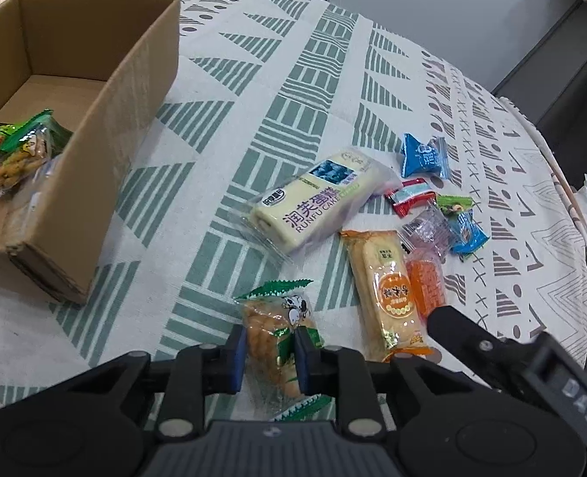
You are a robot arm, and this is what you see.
lens-to-spot at (x=537, y=233) distance (millimeters):
345
farther from lens, the spot at (x=144, y=44) or the spot at (x=371, y=304):
spot at (x=371, y=304)
sensor-to-spot at (x=119, y=385) distance (millimeters):
69
Euclidean distance the spot at (x=279, y=17) to the spot at (x=119, y=385) (millimeters):
473
the spot at (x=279, y=17)-the spot at (x=432, y=152) closer to camera:
spot at (x=432, y=152)
the spot at (x=432, y=152) → the spot at (x=144, y=44) length (millimeters):
264
the spot at (x=189, y=2) → the spot at (x=537, y=233) length (millimeters):
569
